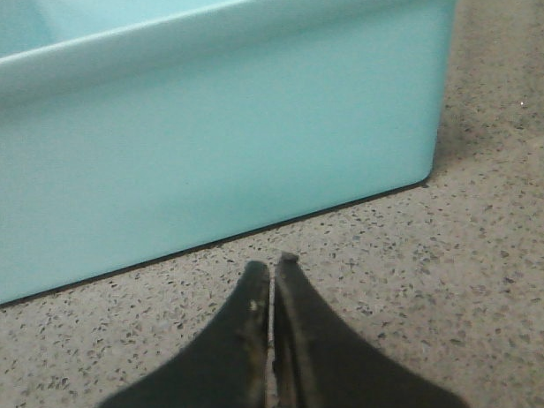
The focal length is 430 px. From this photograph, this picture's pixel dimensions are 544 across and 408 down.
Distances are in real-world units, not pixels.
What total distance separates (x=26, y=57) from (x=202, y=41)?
54 millimetres

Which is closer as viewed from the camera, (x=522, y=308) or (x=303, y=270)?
(x=522, y=308)

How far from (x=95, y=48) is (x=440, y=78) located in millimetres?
127

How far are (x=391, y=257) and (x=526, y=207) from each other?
64mm

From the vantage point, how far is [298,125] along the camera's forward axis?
169mm

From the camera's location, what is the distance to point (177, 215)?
0.595 feet

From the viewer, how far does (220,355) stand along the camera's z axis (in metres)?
0.067

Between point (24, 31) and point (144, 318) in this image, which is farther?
point (24, 31)

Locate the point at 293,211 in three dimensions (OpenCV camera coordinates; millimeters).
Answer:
(10, 3, 197)

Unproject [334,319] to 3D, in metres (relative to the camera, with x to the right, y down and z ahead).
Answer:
(0.012, 0.022, 0.085)

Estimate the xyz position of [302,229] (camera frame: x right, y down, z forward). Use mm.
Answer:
(14, 11, 199)

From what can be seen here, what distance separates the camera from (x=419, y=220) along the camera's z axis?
191 millimetres

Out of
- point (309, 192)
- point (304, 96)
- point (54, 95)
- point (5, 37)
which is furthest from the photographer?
point (5, 37)

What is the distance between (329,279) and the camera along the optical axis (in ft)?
0.571

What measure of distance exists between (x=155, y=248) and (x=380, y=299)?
0.096m

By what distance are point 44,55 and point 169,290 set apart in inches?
3.94

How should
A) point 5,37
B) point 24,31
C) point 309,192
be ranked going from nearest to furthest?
1. point 309,192
2. point 5,37
3. point 24,31

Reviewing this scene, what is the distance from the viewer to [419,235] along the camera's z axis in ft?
0.604

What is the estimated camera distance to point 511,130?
0.766 ft

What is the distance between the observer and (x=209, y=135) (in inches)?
6.39

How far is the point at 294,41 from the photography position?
0.149 meters

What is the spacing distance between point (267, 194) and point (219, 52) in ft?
0.212
